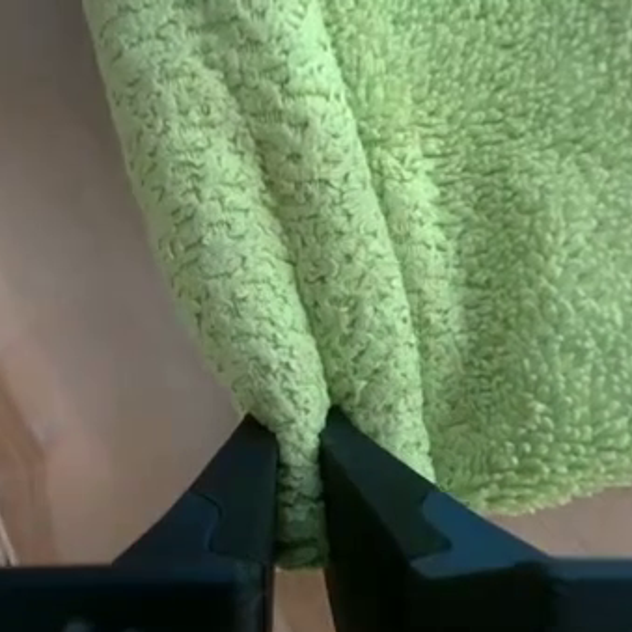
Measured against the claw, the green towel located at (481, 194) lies right.
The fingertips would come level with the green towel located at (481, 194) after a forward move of 2.2 centimetres.
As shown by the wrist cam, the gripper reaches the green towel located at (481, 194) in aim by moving up.
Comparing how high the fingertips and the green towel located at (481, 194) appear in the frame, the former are lower.
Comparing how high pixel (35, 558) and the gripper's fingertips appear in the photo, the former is lower.
